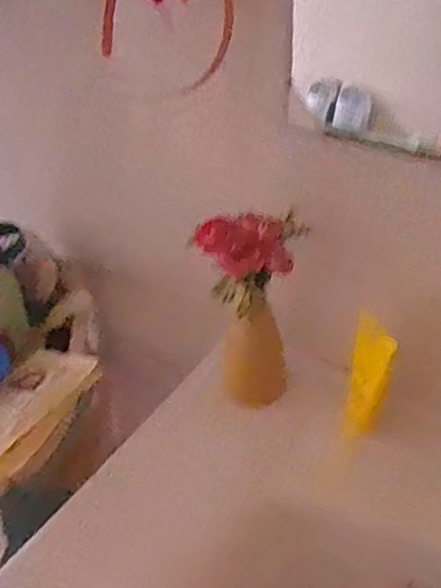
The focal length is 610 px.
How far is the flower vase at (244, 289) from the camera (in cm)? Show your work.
Opposite edges: (246, 212), (260, 408)
Physical span ≈ 19.7 cm
Apparent span = √((260 − 246)² + (408 − 212)²) = 196 px
Distance = focal length × physical span ÷ apparent span = 610 × 19.7 ÷ 196 = 61.3 cm
